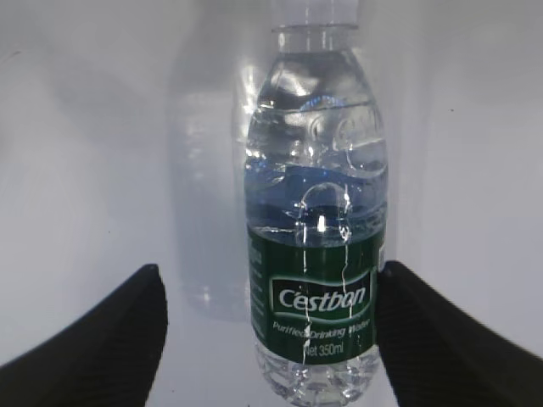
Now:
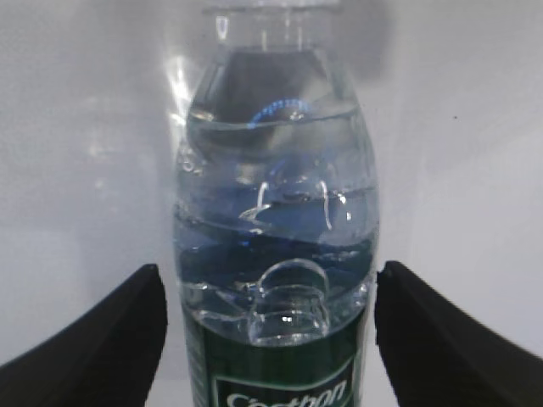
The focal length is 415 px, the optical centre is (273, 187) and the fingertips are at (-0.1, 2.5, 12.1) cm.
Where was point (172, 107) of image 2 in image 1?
[244, 101]
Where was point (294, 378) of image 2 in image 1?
[326, 275]
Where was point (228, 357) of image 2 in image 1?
[281, 259]
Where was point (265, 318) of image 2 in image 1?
[306, 226]
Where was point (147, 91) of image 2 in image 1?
[227, 90]
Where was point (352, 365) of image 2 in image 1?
[369, 276]
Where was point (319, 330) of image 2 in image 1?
[344, 239]
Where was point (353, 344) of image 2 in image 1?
[370, 260]
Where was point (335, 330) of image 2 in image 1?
[356, 241]
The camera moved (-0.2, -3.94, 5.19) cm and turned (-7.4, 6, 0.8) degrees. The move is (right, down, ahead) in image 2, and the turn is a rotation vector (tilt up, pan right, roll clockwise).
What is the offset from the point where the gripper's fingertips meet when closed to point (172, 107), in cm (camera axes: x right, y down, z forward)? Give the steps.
In image 1: (244, 101)
Lens distortion: small
Without the rotation = (244, 101) rotated by (7.4, -6, -0.8) degrees = (196, 42)
Disparity in y = 42 - 107 = -65 px
Pixels from centre = 42 - 187 = -145 px
Depth = (focal length * move down - pixels from centre * move ahead) / disparity = (415 * (-3.94) - (-145) * 5.19) / (-65) = (-1635.1 - (-752.55)) / (-65) = -882.55 / (-65) = 13.6 cm
Right of the camera = (x - centre x) * depth / focal length = (172 - 273) * 13.6 / 415 = -3.3 cm
Down from the camera = (y - centre y) * depth / focal length = (107 - 187) * 13.6 / 415 = -2.6 cm
Offset = (right, down, depth) - fingertips = (-3.3, -2.6, 13.6) - (-0.1, 2.5, 12.1) = (-3.2, -5.1, 1.5) cm
Is that point where the fingertips would close? no
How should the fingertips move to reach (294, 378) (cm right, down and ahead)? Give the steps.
In image 1: (326, 275)
Lens distortion: small
Without the rotation = (326, 275) rotated by (7.4, -6, -0.8) degrees = (282, 219)
Disparity in y = 219 - 378 = -159 px
Pixels from centre = 219 - 187 = 32 px
Depth = (focal length * move down - pixels from centre * move ahead) / disparity = (415 * (-3.94) - 32 * 5.19) / (-159) = (-1635.1 - 166.08) / (-159) = -1801.18 / (-159) = 11.3 cm
Right of the camera = (x - centre x) * depth / focal length = (294 - 273) * 11.3 / 415 = 0.6 cm
Down from the camera = (y - centre y) * depth / focal length = (378 - 187) * 11.3 / 415 = 5.2 cm
Offset = (right, down, depth) - fingertips = (0.6, 5.2, 11.3) - (-0.1, 2.5, 12.1) = (0.7, 2.7, -0.8) cm
Is that point where the fingertips would close? no
